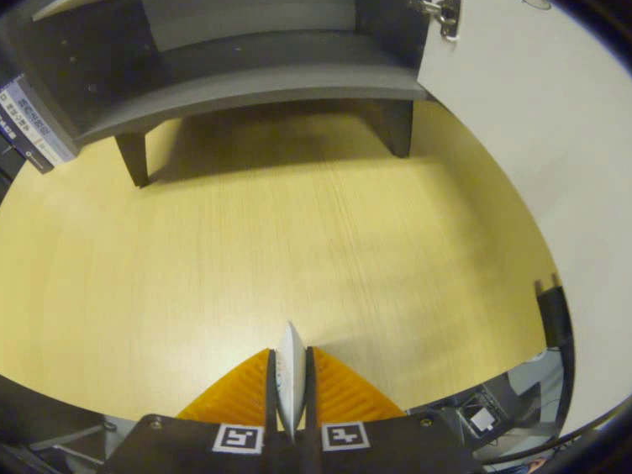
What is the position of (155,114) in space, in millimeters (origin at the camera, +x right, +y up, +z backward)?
(-135, 124, -186)

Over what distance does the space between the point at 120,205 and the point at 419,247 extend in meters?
0.35

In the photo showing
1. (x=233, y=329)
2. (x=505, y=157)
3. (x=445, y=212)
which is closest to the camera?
(x=505, y=157)

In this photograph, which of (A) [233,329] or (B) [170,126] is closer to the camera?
(A) [233,329]

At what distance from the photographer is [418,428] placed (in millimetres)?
64

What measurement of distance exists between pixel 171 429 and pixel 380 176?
12.98 inches

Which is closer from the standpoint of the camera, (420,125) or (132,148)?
(132,148)

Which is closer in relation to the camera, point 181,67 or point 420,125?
point 181,67

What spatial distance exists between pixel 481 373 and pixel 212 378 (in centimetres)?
25.7

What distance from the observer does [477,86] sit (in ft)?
0.44

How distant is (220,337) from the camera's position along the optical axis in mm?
214

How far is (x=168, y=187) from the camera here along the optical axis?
292 millimetres

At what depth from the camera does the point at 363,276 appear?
25.3 centimetres

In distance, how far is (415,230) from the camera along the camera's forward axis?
28.5 centimetres

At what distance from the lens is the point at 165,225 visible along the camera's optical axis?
0.875 feet

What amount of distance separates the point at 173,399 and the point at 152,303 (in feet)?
0.35

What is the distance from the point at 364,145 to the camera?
350 mm

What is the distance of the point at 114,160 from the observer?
1.052 feet

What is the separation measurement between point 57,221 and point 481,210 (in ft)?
1.91

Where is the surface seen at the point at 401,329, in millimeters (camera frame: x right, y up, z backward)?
(78, -94, -227)

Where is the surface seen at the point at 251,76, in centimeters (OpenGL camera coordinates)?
(-5.6, 17.5, -21.4)

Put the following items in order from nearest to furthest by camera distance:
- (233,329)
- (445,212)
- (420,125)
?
(233,329)
(445,212)
(420,125)

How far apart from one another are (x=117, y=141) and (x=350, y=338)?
13.28 inches
